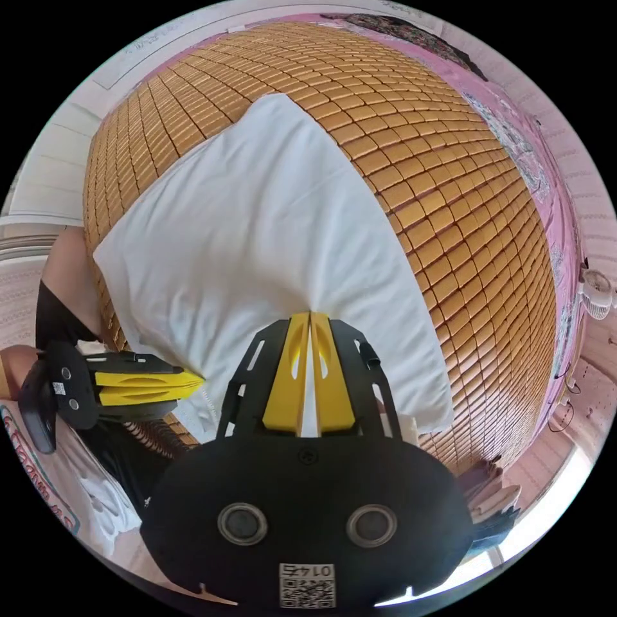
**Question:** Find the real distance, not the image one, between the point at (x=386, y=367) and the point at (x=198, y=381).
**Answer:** approx. 19.0 centimetres

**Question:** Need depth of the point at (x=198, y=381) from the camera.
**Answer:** approx. 15.9 centimetres

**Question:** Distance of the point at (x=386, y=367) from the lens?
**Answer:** approx. 16.1 centimetres

